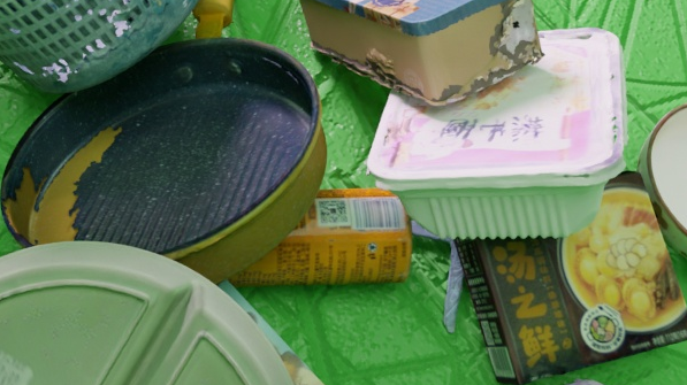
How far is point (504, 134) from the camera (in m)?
0.602
